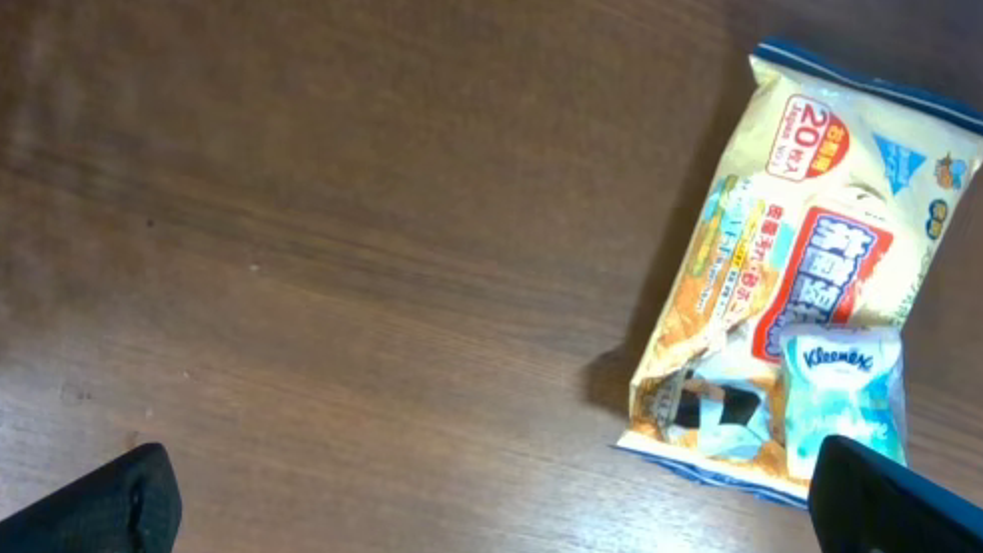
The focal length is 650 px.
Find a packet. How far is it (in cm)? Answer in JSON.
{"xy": [854, 156], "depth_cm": 31.6}
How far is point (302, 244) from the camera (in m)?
0.317
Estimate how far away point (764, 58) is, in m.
0.326
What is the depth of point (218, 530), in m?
0.335
